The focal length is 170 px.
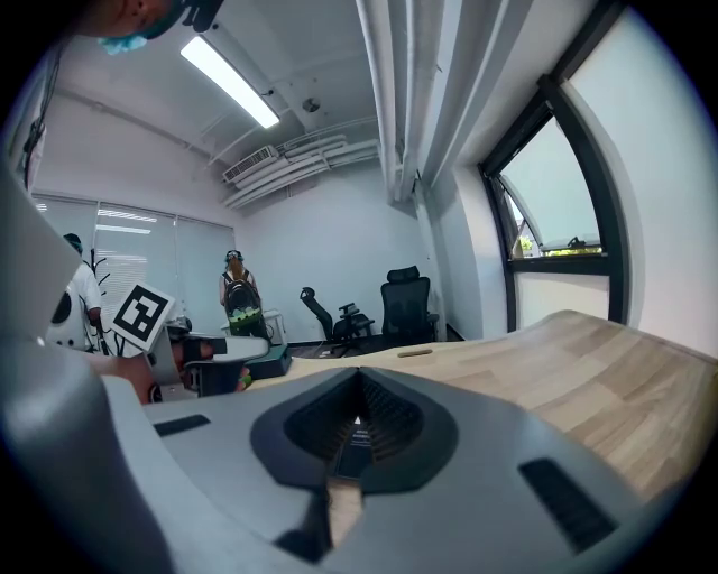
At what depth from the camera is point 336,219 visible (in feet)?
7.905

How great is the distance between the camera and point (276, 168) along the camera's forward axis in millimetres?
2012

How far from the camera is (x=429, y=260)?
1837 mm

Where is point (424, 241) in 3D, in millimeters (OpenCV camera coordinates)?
(776, -509, 1887)

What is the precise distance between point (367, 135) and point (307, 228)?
1690 mm

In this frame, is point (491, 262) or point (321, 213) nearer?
point (491, 262)

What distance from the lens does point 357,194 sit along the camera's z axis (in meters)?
2.336

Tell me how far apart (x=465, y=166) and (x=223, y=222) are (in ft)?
11.248

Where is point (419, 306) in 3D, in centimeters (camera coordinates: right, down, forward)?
(54.7, 19.9, 147.9)

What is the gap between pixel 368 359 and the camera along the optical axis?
54.6cm

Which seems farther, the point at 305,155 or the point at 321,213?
the point at 321,213

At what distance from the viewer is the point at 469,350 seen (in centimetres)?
44.1

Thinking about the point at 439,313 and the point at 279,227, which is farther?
the point at 279,227

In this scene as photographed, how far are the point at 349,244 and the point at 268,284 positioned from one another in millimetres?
1527

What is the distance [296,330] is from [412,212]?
2532 millimetres

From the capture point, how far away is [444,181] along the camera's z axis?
1.348 meters

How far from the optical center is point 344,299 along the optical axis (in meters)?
2.455

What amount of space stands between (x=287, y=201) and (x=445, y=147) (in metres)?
2.420

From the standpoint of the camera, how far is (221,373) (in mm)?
158

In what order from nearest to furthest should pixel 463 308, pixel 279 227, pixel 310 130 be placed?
pixel 463 308
pixel 310 130
pixel 279 227

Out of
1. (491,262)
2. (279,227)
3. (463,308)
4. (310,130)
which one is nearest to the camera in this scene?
(491,262)

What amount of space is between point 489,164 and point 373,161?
182.2 centimetres

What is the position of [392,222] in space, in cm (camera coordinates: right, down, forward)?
(46.9, -87.5, 227.3)
